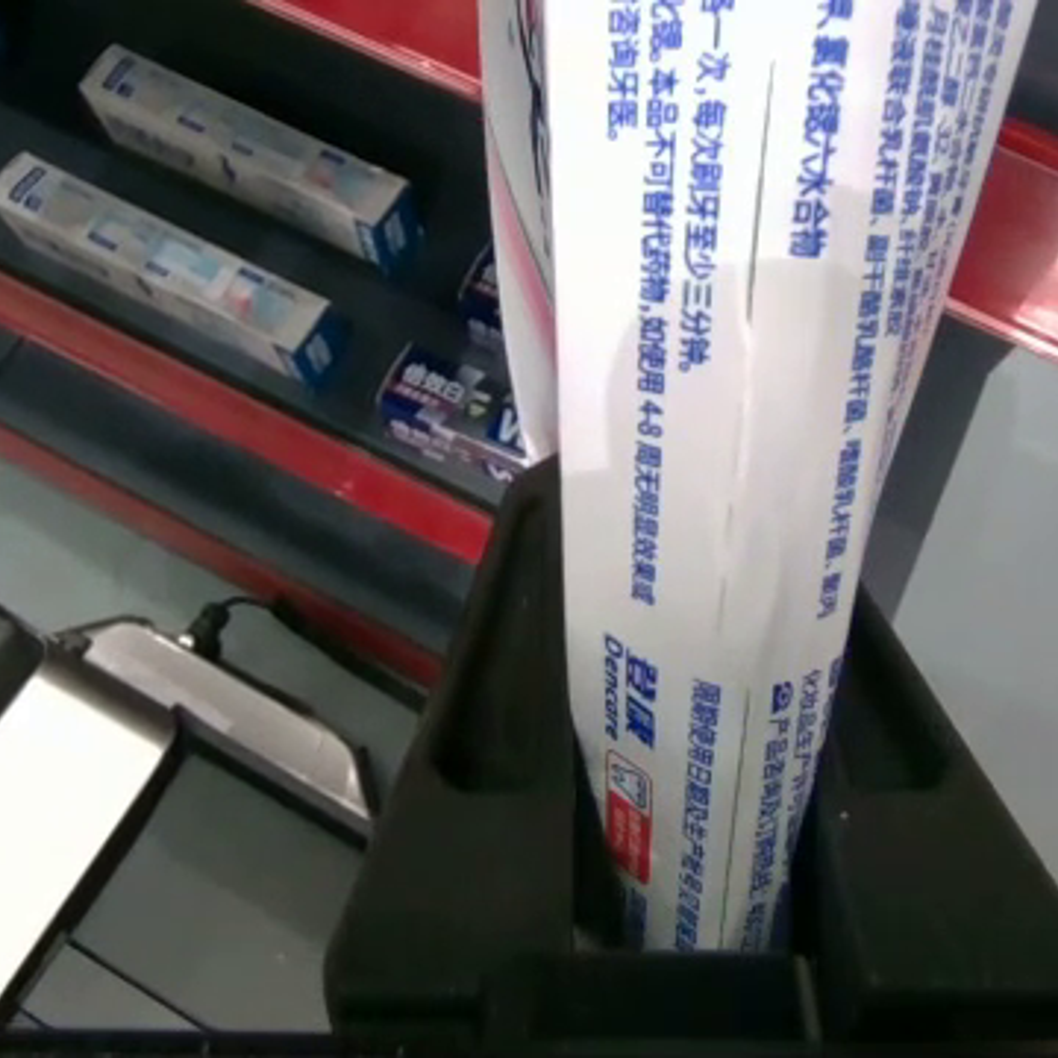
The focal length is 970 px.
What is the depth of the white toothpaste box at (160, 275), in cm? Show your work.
Physical size ~ 5.0 cm
Edge pixels: (147, 302), (181, 234)
Size in the image = sqrt((181 - 147)**2 + (302 - 234)**2) = 76 px
Distance from the camera = focal length * physical size / size in the image = 970 * 5.0 / 76 = 63.8 cm
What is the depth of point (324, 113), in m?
0.68
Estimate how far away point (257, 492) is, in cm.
113.9
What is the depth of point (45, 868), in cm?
24.3
